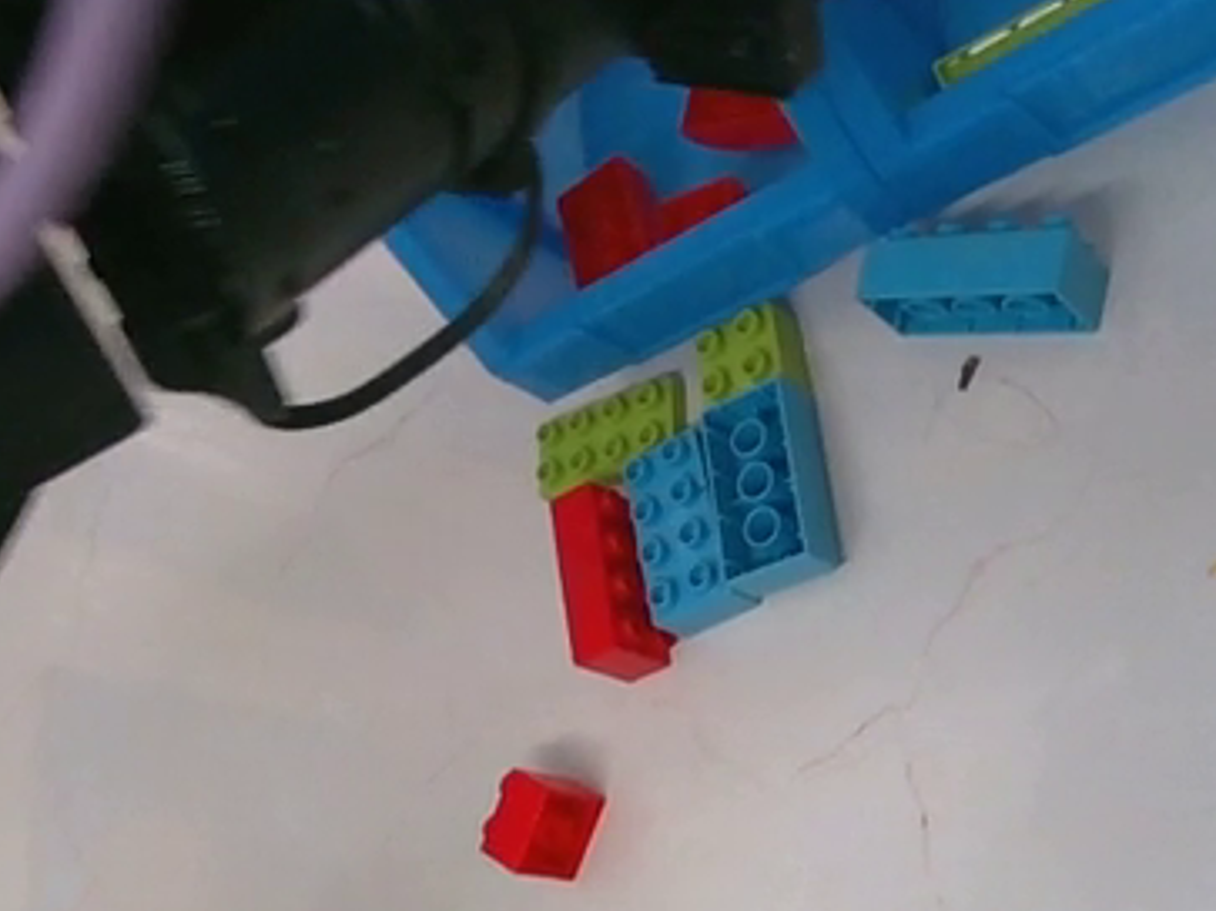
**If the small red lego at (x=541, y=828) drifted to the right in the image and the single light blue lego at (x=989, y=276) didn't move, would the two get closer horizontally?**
yes

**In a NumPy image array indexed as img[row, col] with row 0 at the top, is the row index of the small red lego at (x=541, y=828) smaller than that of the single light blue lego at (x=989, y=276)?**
no

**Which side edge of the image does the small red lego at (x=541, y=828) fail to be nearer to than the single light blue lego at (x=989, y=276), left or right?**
right

